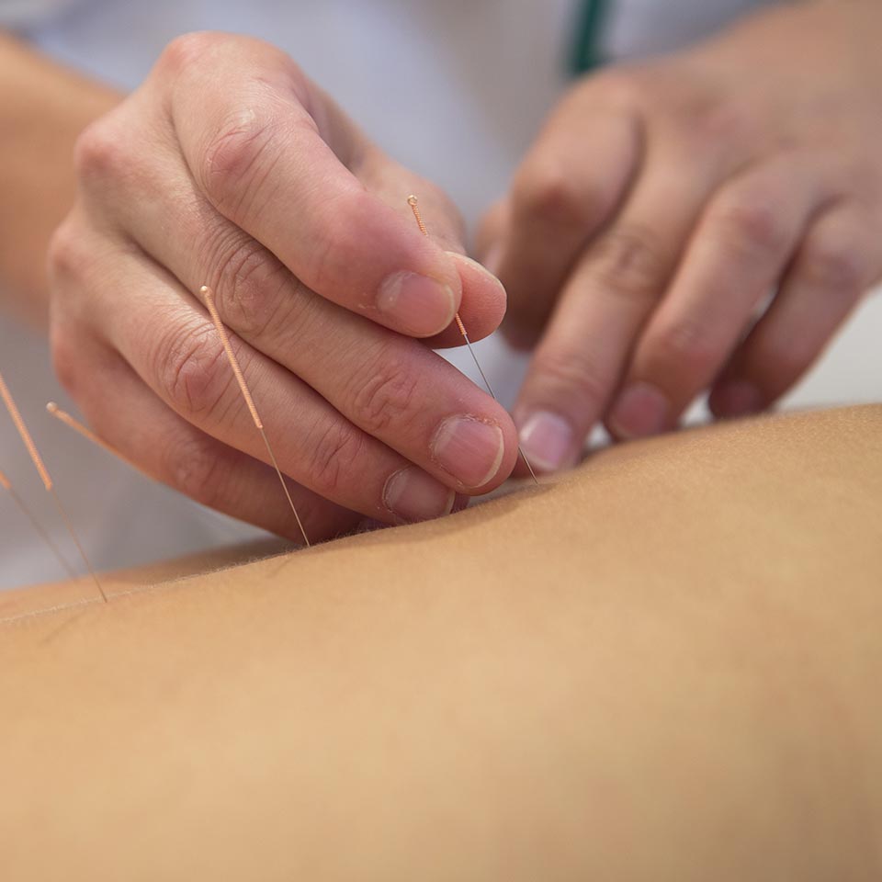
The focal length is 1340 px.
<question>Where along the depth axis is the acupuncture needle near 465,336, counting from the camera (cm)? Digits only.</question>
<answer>23.6</answer>
